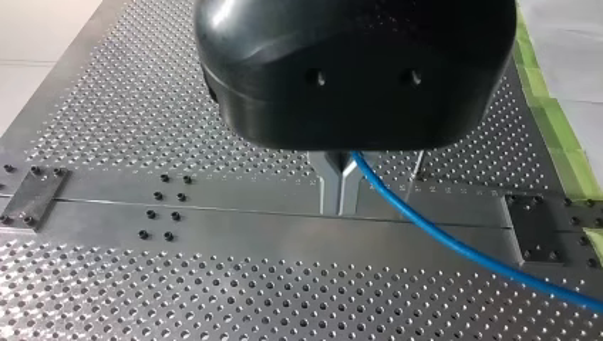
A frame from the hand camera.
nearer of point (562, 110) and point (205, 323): point (205, 323)
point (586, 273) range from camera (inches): 19.5
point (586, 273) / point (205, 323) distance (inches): 16.9
